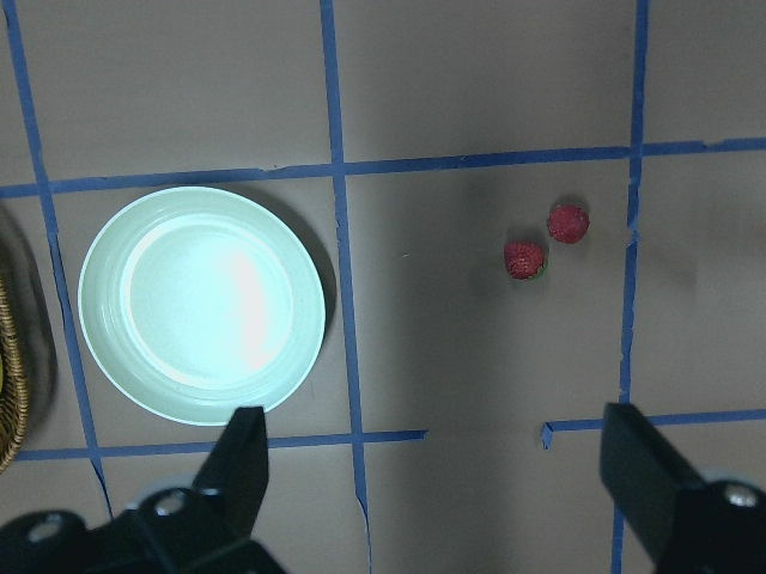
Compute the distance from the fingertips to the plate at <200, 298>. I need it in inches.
14.0

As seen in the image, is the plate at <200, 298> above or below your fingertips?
above

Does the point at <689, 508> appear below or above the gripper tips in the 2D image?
below

